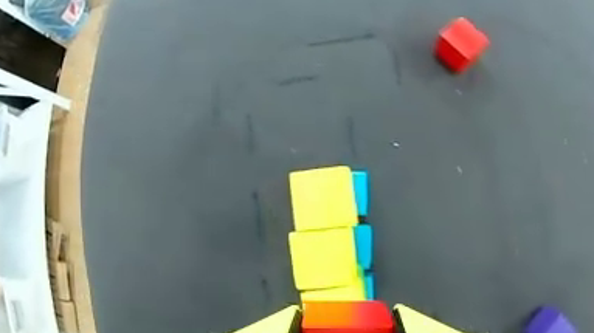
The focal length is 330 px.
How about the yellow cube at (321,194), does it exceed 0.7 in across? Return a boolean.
True

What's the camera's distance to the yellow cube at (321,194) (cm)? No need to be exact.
Roughly 17 cm

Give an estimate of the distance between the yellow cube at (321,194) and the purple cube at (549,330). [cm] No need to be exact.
Roughly 21 cm

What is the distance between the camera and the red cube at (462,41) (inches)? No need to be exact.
Roughly 9 in

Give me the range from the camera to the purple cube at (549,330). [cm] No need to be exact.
Roughly 20 cm

